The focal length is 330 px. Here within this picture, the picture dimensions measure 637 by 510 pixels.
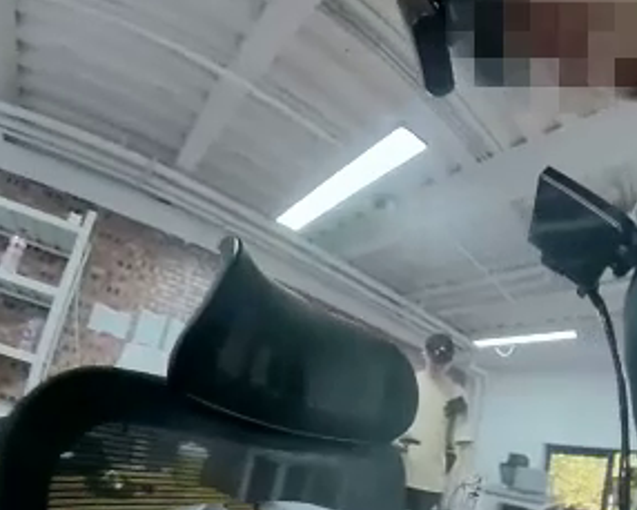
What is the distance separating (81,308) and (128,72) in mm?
1799

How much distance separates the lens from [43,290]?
157.9 cm

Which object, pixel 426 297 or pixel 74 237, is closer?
pixel 74 237

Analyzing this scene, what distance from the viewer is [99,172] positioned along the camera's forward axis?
2547 millimetres

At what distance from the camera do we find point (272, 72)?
207.4 cm

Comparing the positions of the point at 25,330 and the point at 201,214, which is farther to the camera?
the point at 201,214

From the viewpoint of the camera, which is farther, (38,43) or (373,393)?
(38,43)

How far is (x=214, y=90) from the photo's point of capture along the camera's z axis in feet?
6.44

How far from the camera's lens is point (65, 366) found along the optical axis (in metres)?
1.94

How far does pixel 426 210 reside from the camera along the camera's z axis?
9.288 feet

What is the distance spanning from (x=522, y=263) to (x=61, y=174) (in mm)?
4348

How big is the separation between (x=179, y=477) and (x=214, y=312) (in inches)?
5.20

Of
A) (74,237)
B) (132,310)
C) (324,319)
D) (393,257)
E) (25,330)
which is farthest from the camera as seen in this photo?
(393,257)

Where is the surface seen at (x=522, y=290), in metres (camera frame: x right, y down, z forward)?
(2.260, 0.304, 3.650)

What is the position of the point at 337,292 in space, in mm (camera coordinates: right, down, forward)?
(213, 407, 3747)

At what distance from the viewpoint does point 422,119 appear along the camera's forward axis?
2.27m

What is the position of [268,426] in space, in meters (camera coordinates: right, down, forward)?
(-0.042, 0.160, 0.287)

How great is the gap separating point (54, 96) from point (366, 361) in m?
3.16

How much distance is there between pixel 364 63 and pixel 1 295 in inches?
114.33

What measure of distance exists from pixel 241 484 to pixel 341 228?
10.851 feet

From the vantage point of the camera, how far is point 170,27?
1.81 meters

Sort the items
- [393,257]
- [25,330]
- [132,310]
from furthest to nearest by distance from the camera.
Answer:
1. [393,257]
2. [132,310]
3. [25,330]

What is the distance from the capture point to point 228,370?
24.6cm
